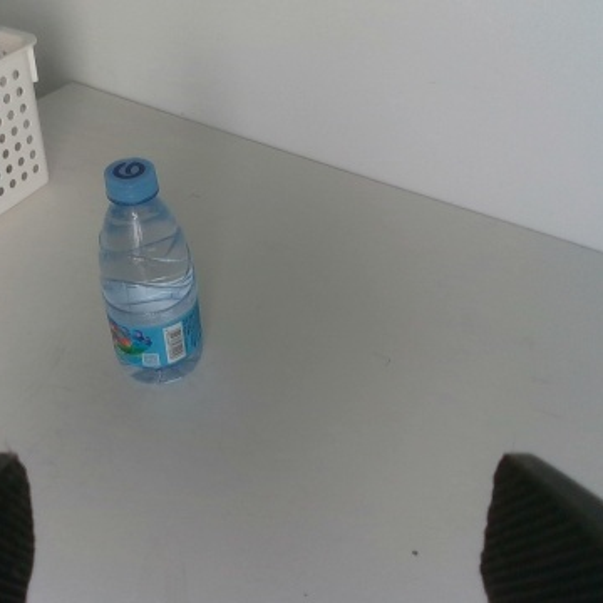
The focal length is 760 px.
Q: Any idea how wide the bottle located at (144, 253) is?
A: ~0.058 m
